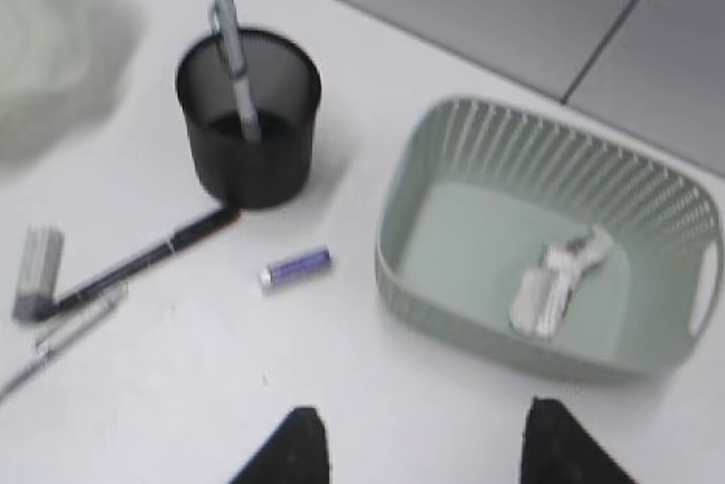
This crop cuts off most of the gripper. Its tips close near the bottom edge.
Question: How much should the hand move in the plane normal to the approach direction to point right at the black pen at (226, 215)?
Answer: left 13.0 cm, down 8.6 cm

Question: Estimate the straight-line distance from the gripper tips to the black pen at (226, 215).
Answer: 42.4 cm

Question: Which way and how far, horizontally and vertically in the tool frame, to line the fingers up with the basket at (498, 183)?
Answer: right 5.8 cm, down 7.6 cm

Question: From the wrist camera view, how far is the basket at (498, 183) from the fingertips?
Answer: 44.8 cm

